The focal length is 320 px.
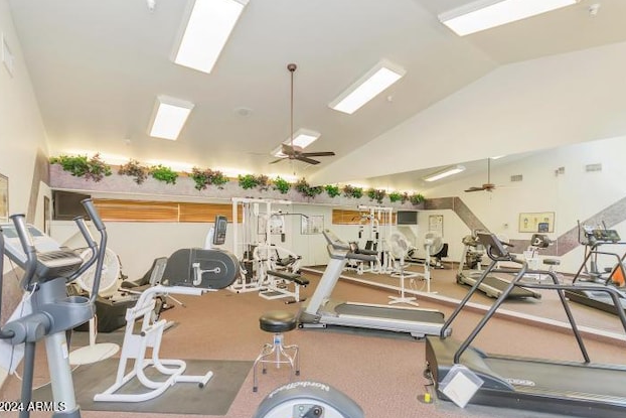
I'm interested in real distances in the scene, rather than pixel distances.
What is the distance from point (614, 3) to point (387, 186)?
461 centimetres

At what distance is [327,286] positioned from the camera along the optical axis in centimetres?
393

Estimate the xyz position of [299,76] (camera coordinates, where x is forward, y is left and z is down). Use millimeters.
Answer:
(4420, 188, -1854)

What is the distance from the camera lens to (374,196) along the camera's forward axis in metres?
8.05

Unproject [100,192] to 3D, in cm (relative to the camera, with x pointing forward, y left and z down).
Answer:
(608, 408, -31)

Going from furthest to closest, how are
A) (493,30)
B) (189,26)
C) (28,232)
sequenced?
(493,30) > (189,26) > (28,232)

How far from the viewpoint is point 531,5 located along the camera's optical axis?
3.12m

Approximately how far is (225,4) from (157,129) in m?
2.93

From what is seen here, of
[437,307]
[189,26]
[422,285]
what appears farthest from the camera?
[422,285]

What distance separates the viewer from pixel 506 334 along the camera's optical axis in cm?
389

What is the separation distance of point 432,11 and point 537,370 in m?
3.71

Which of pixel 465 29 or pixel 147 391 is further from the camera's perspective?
pixel 465 29

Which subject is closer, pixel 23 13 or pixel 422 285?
pixel 23 13

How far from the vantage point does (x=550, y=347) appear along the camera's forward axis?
3.50m

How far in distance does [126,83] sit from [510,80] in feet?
17.8

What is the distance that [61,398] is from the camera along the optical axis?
1.39 metres

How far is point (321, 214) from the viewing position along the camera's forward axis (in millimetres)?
9279

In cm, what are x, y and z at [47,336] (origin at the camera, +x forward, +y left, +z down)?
(137, 115, 55)

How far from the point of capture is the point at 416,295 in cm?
567

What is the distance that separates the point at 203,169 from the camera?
7.01 meters

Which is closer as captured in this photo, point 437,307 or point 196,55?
point 196,55

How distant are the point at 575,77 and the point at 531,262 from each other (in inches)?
114

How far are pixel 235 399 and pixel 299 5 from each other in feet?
12.2
